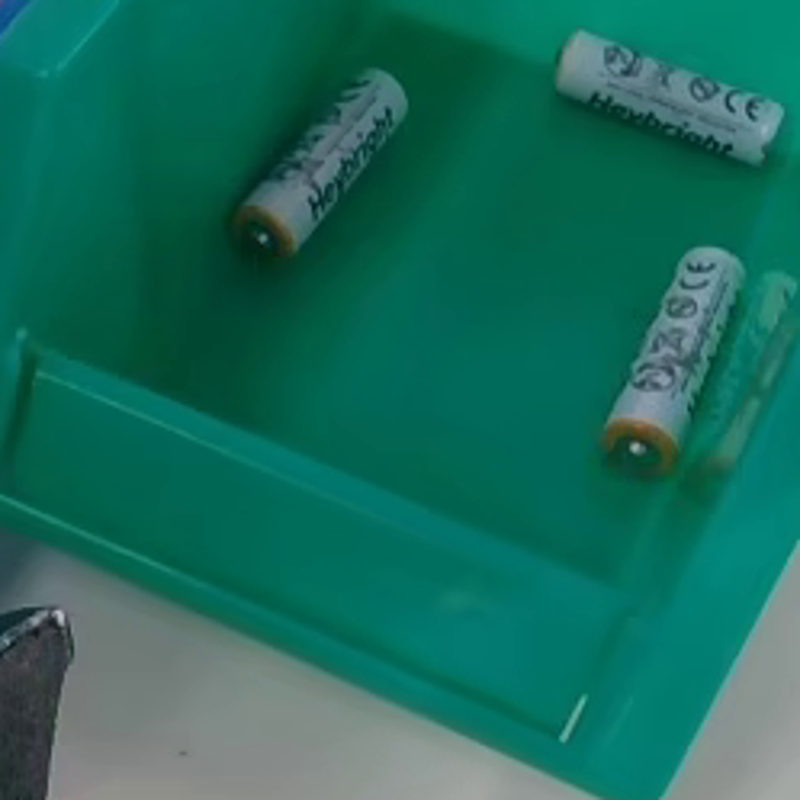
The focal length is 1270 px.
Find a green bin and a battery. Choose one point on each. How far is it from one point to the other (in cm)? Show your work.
Green bin: pixel (229, 438), depth: about 18.0 cm
Battery: pixel (657, 97), depth: about 27.0 cm
Offset across the image: about 11.9 cm
Depth offset = 27.0 - 18.0 = 9.0 cm
Total distance = sqrt(offset across the image^2 + depth offset^2) = sqrt(11.9^2 + 9.0^2) = 14.9 cm
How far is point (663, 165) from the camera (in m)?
0.275
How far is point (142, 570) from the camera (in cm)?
18.7
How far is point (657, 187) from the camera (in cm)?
27.2
